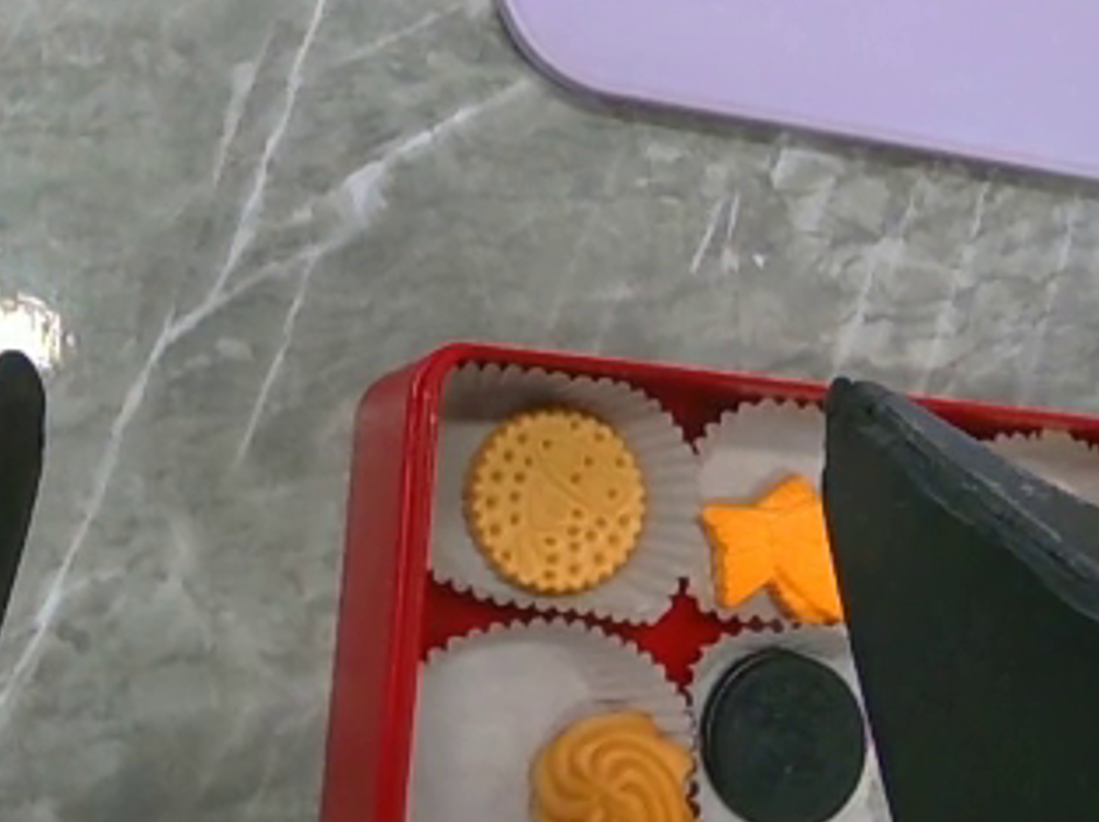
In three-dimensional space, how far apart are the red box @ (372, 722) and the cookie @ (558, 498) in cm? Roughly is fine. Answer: 8
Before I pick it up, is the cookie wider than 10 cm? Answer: no
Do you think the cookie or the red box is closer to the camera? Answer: red box
